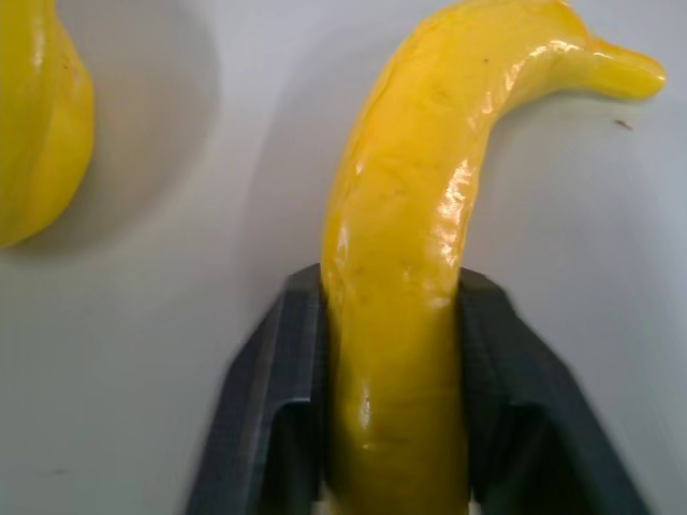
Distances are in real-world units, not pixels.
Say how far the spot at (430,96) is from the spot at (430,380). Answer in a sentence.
The estimated distance from the spot at (430,380) to the spot at (430,96) is 0.051 meters.
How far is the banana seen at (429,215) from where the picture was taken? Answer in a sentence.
Measured from the camera, the banana seen at (429,215) is 0.073 meters away.
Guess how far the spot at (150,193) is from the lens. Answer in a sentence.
From the look of it, the spot at (150,193) is 0.110 meters from the camera.
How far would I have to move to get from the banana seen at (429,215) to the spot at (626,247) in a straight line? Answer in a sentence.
The 3D distance between the banana seen at (429,215) and the spot at (626,247) comes to 0.067 meters.
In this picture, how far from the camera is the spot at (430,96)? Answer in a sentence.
The z-distance from the camera to the spot at (430,96) is 0.079 meters.
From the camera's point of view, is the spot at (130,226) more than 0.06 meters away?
yes
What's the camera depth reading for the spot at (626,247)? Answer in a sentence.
The spot at (626,247) has a depth from the camera of 0.107 meters.
